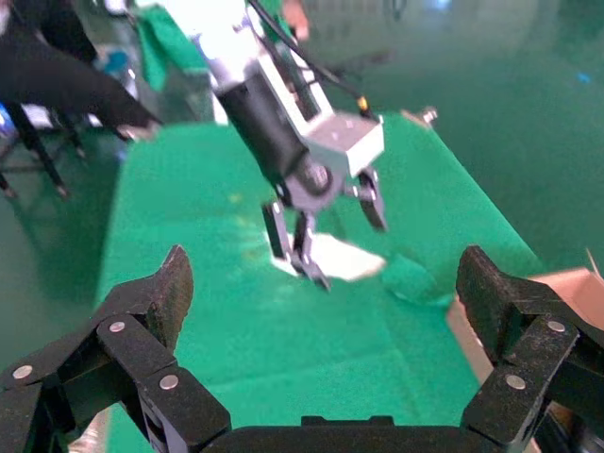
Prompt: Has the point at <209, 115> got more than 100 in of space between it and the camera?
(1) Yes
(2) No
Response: (2) No

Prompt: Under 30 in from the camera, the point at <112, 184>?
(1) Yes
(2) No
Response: (2) No

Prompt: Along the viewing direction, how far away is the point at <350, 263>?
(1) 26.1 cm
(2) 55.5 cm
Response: (2) 55.5 cm

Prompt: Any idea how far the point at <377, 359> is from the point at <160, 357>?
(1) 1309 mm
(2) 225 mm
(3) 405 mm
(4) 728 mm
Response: (3) 405 mm

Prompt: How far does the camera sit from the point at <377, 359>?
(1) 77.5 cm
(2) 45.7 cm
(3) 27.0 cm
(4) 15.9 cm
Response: (2) 45.7 cm

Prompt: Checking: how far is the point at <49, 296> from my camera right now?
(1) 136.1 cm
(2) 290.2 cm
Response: (1) 136.1 cm

